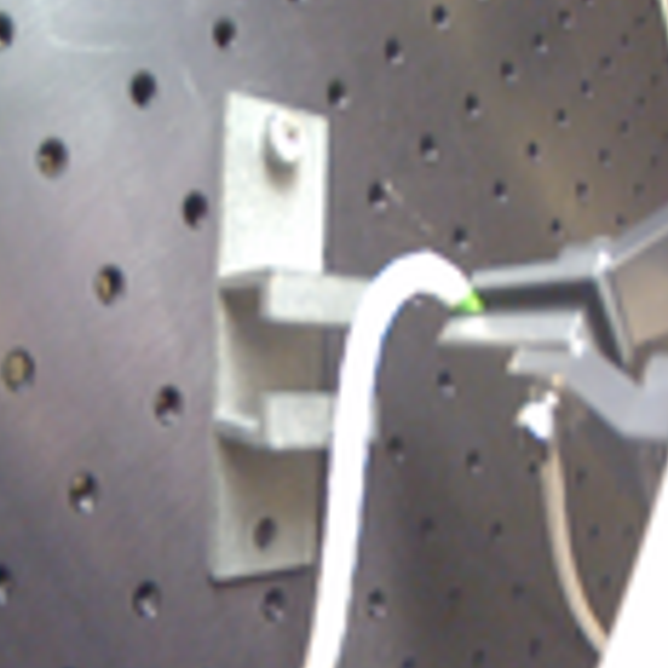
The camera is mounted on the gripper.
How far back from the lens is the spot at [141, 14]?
130mm.
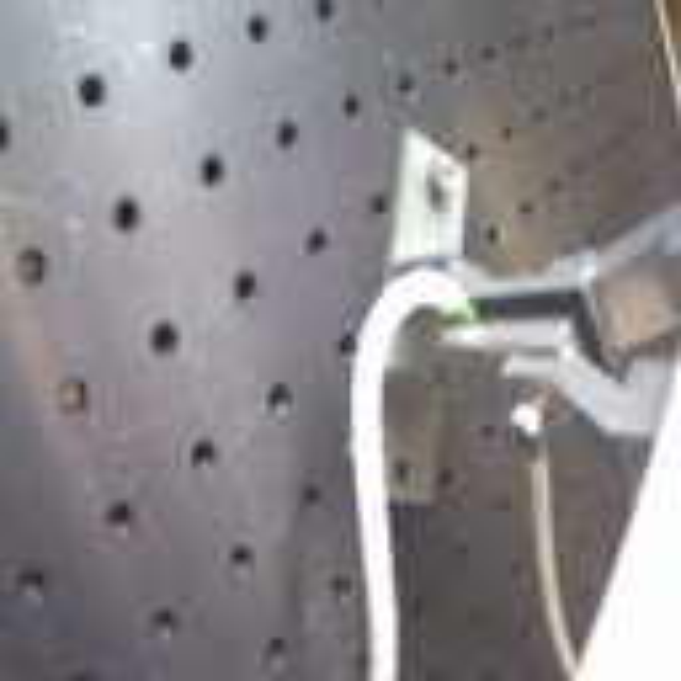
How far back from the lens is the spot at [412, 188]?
176mm.
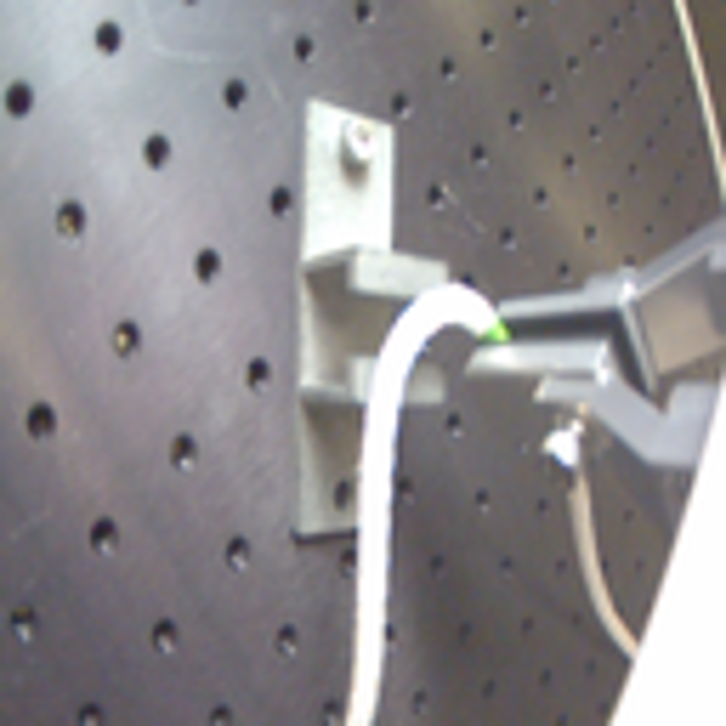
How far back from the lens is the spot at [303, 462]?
156mm.
